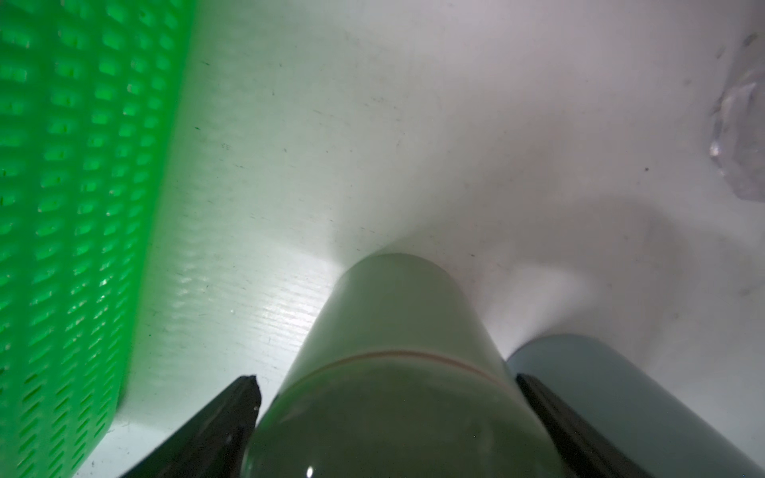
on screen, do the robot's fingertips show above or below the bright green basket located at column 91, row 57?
below

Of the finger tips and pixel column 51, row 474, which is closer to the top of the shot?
the finger tips

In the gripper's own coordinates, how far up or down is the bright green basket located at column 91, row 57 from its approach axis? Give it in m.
up: 0.097

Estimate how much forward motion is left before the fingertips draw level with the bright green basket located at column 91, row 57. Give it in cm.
3.1

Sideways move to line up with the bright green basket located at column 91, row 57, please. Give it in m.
left: 0.089

